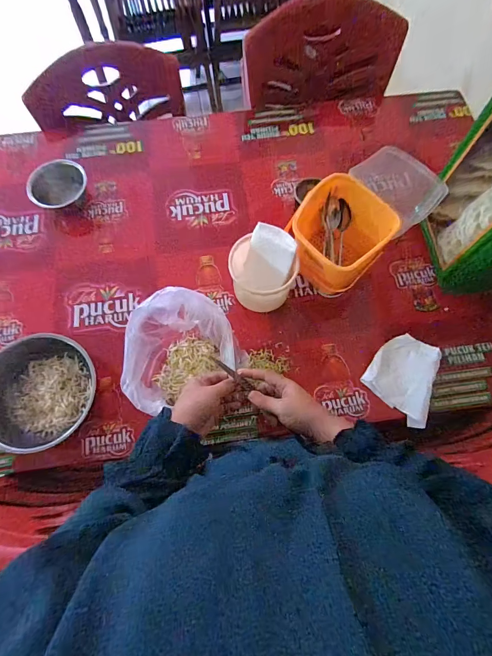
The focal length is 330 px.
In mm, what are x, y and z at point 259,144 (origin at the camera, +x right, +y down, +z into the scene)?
(33, -453, 821)

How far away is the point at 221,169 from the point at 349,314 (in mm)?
456

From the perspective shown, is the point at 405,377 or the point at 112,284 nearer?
the point at 405,377

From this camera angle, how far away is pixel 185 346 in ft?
2.12

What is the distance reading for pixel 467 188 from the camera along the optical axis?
64.0 centimetres

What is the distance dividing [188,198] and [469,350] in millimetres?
678

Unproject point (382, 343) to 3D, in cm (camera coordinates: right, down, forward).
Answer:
(27.3, 3.1, 66.4)

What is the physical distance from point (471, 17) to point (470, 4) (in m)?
0.03

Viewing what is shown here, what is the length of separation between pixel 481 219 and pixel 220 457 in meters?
0.58

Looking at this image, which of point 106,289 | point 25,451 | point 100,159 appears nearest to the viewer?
point 25,451

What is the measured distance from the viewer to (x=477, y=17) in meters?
0.83

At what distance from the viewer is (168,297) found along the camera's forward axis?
1.912ft

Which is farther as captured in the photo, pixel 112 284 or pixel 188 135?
pixel 188 135

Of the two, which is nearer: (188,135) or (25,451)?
(25,451)

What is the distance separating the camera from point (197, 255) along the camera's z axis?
72.7 cm

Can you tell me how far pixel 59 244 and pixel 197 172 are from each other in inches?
14.03

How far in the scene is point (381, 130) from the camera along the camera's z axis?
881 mm

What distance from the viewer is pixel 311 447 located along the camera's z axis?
0.42 m

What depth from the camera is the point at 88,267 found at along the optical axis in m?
0.73

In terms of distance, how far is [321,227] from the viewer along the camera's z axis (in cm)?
64.5

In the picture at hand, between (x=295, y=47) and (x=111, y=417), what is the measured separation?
94.6 centimetres

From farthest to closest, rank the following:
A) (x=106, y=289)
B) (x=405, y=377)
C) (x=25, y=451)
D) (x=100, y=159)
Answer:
1. (x=100, y=159)
2. (x=106, y=289)
3. (x=405, y=377)
4. (x=25, y=451)

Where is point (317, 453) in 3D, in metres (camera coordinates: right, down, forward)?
(0.088, 0.156, 0.413)
